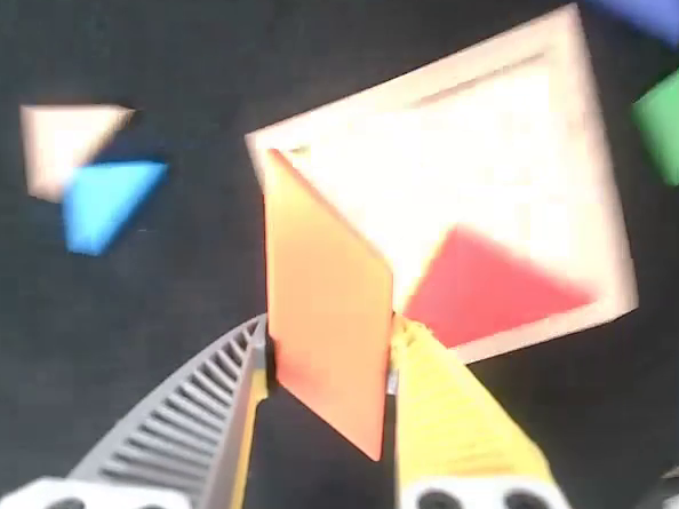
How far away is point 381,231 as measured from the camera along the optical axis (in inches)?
8.22

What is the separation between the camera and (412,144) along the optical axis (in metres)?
0.202

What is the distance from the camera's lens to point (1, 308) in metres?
0.217

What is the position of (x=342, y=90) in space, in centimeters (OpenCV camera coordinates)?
(0.1, -6.2, 19.6)

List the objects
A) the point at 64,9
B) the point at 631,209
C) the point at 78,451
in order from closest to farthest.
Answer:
the point at 64,9 < the point at 631,209 < the point at 78,451

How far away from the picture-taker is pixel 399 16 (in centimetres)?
18.9

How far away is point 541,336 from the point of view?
22.4 centimetres

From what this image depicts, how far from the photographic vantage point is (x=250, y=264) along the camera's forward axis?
0.215 meters

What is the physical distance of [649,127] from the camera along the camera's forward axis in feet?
0.663

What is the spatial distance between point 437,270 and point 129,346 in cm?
13.6

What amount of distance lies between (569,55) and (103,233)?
0.621 ft

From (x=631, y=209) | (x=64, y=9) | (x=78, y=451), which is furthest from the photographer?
(x=78, y=451)

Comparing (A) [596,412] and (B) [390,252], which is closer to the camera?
(B) [390,252]

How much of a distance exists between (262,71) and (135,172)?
0.205 ft

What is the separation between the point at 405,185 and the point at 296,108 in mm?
52

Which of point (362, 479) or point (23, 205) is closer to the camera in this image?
point (23, 205)

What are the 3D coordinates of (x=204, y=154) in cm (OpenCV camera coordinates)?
(-5.3, -3.9, 20.3)

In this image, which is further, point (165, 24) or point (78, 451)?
point (78, 451)

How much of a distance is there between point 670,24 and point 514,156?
67 millimetres

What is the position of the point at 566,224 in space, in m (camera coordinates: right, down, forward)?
(0.090, -0.012, 0.211)

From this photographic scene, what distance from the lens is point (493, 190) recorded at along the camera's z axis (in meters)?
0.207

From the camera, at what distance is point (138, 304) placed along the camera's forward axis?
0.718 ft

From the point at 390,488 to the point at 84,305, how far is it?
162 mm
